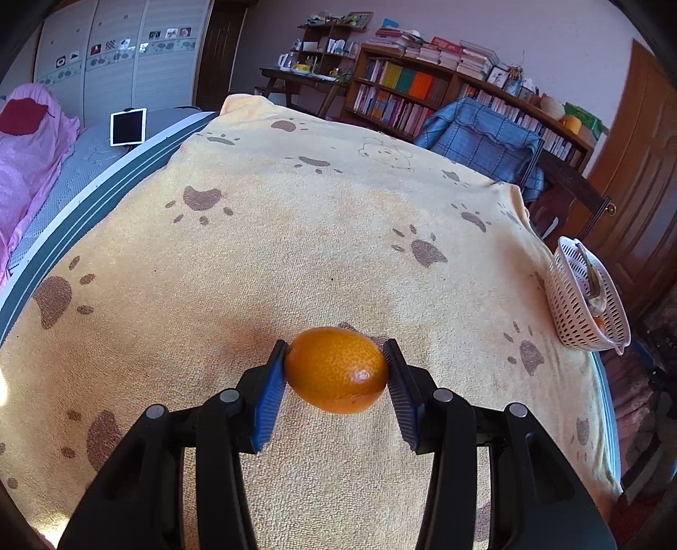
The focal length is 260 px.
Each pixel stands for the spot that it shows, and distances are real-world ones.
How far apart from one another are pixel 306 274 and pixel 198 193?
0.144 meters

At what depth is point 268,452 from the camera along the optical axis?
108 mm

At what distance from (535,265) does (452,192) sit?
0.604 ft

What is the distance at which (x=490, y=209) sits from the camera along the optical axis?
38.8 centimetres

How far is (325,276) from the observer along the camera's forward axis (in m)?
0.200

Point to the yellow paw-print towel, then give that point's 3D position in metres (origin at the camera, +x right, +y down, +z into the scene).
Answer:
[295, 236], at (-0.035, -0.036, 0.219)

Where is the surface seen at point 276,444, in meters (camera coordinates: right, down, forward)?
(-0.031, 0.085, 0.112)

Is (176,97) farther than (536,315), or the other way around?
(176,97)

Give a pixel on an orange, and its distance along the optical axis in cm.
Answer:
(336, 370), 9.3 cm

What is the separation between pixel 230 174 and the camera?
25.3 centimetres

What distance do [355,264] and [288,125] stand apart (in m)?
0.318

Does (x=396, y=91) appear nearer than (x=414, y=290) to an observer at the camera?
No

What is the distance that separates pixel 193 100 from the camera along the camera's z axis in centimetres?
233.6

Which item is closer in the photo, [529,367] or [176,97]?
[529,367]

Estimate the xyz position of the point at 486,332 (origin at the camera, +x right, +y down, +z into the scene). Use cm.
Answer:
(13.8, 4.9, 20.8)

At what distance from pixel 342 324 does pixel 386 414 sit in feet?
0.221

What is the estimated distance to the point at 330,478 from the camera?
0.106m

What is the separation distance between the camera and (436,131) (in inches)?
41.46

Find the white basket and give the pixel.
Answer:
(568, 305)

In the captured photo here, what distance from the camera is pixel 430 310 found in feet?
0.677
